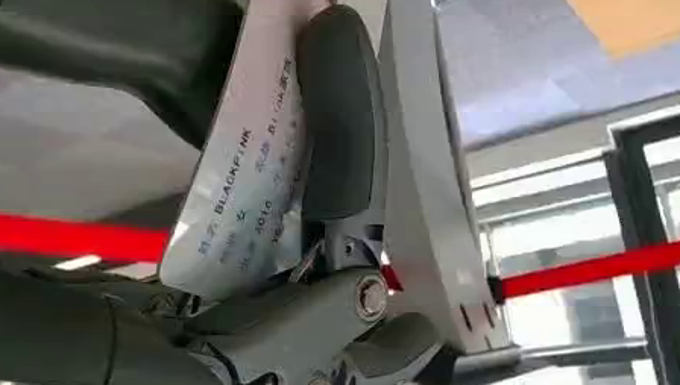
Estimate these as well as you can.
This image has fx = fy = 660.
Less than 2 metres between the lens and the point at column 445, row 175?
Yes.

How far into the scene is the point at column 547, row 205, counting from the camera?
~3.27 metres.

Measured from the camera, is the point at column 665, row 23 farther than the point at column 501, row 143?
No.

